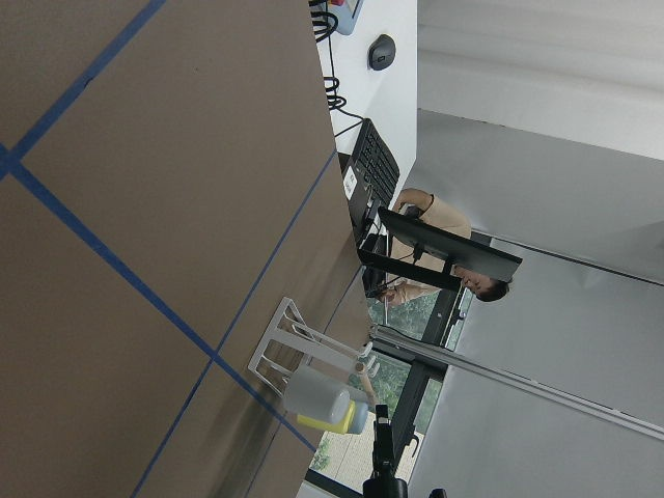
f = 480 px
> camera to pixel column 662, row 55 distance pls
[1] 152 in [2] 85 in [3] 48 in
2
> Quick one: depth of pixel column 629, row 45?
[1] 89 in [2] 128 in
1
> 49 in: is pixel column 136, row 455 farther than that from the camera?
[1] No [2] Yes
1
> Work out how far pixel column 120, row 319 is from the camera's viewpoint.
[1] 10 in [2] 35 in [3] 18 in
3
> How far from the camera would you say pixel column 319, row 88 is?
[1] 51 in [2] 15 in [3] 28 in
3
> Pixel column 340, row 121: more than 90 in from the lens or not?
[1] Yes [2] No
2
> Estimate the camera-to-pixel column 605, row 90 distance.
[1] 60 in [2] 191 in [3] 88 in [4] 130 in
3
